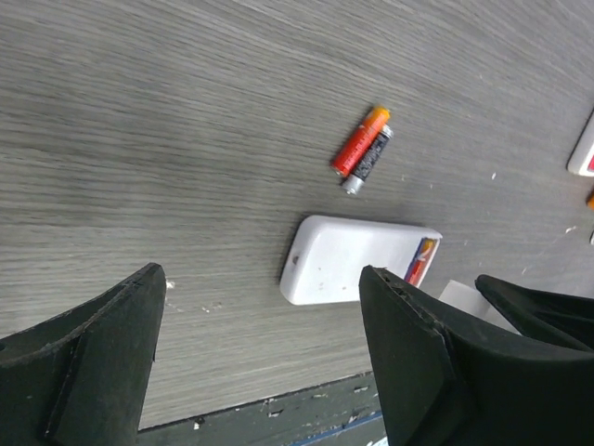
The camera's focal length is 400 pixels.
<question>distance from the point at 571,135 to the tabletop at 69,139 in centimeters? Leave out the unit.</question>
<answer>42.5</answer>
<question>Quick one: depth of the point at 546,63 in centimeters? Leave out the unit.</question>
<answer>31.2</answer>
<question>In terms of distance from the camera, does the tabletop at 69,139 exceed the white remote control at 348,261? Return a boolean.</question>
<answer>False</answer>
<question>What's the range from the camera to the point at 33,39 in centimeters? Leave out the unit.</question>
<answer>12.8</answer>
